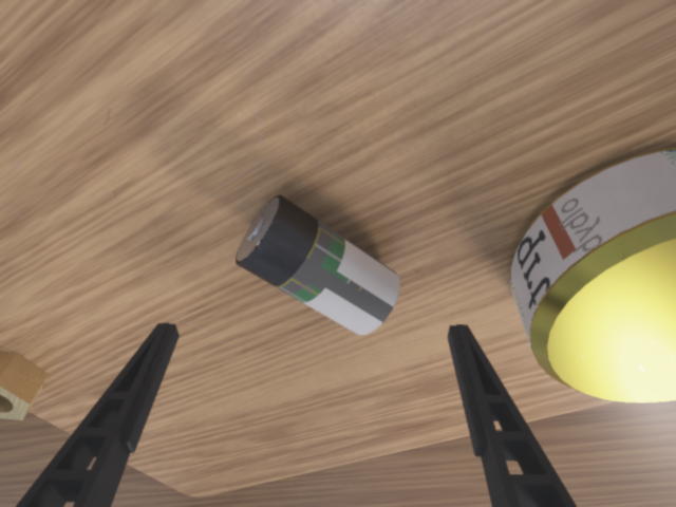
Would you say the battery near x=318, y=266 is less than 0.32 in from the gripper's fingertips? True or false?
False.
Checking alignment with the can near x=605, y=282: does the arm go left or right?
Right.
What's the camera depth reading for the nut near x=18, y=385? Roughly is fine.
8 in.
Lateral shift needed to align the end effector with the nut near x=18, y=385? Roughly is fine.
6 in to the left.
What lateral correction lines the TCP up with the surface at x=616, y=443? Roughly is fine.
6 in to the right.
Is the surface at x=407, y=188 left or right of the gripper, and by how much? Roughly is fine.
1 in to the right.
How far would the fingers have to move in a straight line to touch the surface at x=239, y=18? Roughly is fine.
3 in.
